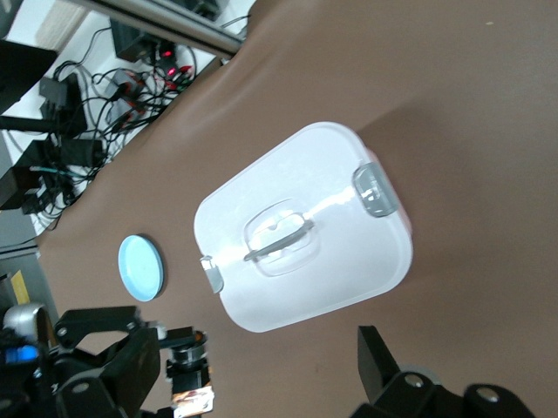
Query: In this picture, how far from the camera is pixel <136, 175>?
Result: Roughly 895 mm.
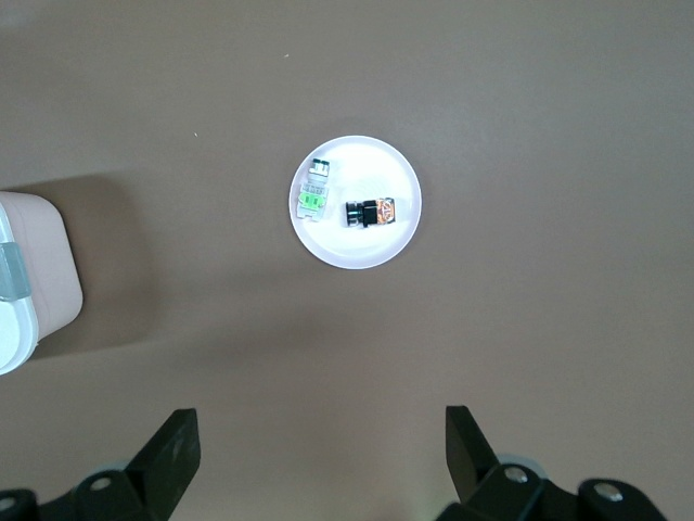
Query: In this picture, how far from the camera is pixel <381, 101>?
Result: Roughly 579 mm.
